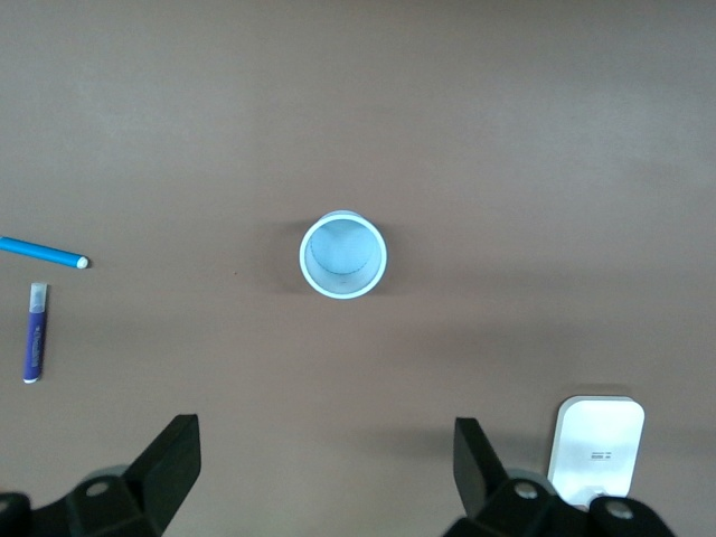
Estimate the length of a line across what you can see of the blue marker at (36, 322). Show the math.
Physical size ≈ 13.1 cm
Edge pixels: (31, 382), (40, 283)
Size in pixels = √((40 − 31)² + (382 − 283)²) = 99 px
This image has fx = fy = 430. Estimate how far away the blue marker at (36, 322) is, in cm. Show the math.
Depth = focal length × physical size / size in pixels = 430 × 13.1 / 99 = 56.9 cm
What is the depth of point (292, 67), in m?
0.499
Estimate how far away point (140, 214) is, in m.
0.525
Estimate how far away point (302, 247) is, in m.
0.439
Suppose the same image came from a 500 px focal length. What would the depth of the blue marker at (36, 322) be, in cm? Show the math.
Depth = focal length × physical size / size in pixels = 500 × 13.1 / 99 = 66.2 cm
